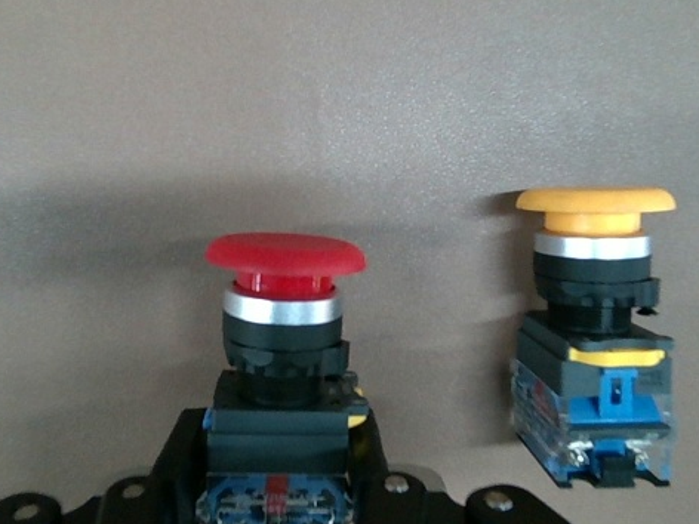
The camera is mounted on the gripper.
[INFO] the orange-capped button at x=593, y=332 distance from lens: 148 mm
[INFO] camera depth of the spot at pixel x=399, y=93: 163 mm
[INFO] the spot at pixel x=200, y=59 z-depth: 157 mm
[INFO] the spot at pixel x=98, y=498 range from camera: 128 mm
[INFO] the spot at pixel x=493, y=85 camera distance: 165 mm
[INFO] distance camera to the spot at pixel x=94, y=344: 167 mm
